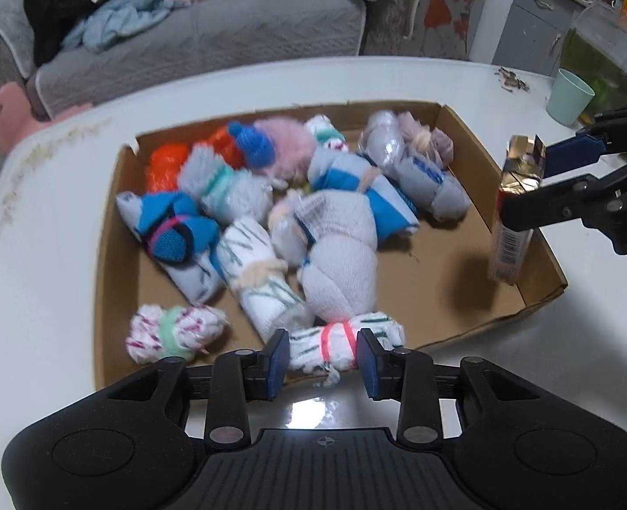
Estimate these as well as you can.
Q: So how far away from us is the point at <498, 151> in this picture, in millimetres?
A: 356 mm, roughly.
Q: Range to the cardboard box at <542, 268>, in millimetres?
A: The depth is 209 mm.
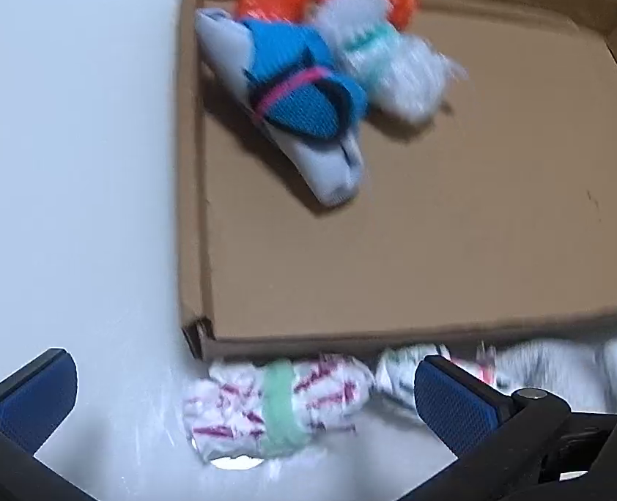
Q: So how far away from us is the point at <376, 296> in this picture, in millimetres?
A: 233 mm, roughly.
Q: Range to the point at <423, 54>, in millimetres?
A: The depth is 247 mm.
